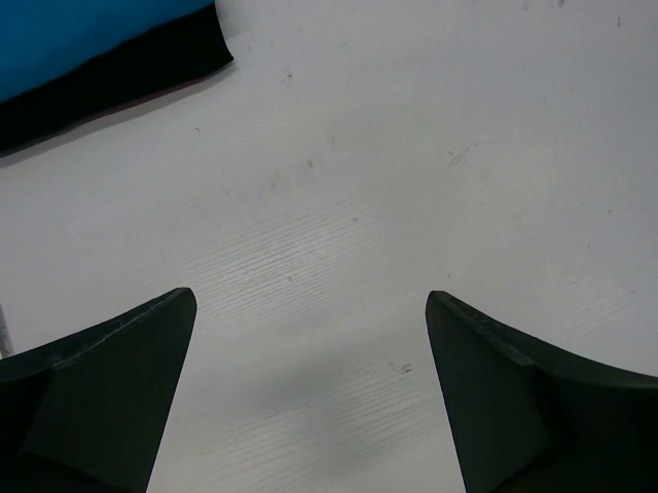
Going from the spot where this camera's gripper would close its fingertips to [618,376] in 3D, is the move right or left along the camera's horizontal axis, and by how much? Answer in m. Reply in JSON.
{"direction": "right", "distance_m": 0.058}

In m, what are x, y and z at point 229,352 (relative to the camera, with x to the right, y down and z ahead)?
(-0.075, 0.080, 0.320)

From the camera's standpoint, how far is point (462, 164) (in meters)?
0.354

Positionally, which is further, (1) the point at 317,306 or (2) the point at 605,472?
(1) the point at 317,306

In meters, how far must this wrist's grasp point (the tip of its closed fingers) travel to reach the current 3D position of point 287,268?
0.185

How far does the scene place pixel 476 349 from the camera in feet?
0.336

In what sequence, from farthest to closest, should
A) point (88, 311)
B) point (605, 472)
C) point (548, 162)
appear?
point (548, 162) > point (88, 311) > point (605, 472)

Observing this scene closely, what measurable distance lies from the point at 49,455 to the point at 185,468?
27.1 cm

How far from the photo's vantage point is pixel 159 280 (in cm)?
32.6

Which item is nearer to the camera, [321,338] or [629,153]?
[321,338]

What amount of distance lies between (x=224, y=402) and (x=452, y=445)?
0.603 feet

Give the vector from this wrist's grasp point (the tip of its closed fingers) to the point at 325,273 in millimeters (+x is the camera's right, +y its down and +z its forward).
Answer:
(6, 0, 184)

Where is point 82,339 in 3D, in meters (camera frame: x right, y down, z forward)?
(-0.058, 0.021, 0.095)

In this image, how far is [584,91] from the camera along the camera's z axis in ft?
1.218

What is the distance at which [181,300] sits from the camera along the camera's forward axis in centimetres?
14.0

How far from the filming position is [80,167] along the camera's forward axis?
0.337 meters

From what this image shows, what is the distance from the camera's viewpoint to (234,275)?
329mm

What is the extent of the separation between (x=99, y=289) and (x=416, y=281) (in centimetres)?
26.0

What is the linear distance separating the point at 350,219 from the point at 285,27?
19.0 centimetres

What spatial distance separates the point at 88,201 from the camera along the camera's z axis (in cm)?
33.3

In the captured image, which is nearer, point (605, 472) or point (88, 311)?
point (605, 472)

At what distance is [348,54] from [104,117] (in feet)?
0.729

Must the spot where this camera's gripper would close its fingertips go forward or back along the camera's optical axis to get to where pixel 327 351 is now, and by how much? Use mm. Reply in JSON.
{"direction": "forward", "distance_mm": 174}

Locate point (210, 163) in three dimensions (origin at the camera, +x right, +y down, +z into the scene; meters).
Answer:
(-0.098, -0.076, 0.343)

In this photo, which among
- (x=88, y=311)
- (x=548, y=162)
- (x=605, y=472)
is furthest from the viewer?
(x=548, y=162)

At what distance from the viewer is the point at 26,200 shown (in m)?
0.331

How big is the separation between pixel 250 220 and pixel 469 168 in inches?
7.73
